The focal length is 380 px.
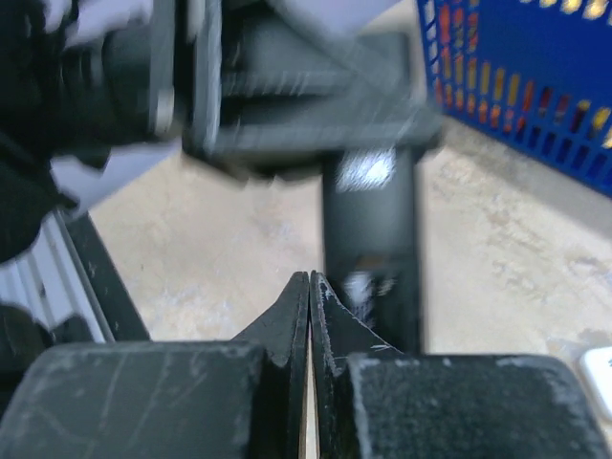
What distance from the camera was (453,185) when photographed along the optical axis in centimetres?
39.8

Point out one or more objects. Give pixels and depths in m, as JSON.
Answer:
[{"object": "remote", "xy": [371, 239], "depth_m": 0.134}]

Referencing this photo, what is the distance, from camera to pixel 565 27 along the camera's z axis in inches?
10.72

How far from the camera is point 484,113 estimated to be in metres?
0.404

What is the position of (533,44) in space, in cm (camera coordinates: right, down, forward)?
(17.8, -15.4, 30.0)

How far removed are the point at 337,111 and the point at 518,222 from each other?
29.5cm

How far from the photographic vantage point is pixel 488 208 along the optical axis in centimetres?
37.5

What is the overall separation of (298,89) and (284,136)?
20 mm

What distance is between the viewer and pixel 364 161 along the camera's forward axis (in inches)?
5.39

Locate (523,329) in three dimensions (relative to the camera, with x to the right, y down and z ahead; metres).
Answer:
(0.173, 0.077, 0.307)

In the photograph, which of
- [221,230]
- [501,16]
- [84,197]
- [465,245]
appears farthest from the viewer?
[84,197]

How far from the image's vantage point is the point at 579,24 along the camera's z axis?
0.264 metres

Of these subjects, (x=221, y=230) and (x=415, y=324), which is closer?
(x=415, y=324)

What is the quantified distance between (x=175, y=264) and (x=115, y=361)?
1.356ft

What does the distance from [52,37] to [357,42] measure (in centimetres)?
13.3

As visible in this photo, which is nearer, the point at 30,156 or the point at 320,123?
the point at 320,123

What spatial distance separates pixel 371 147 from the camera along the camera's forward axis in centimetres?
13.4

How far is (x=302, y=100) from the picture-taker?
0.455ft
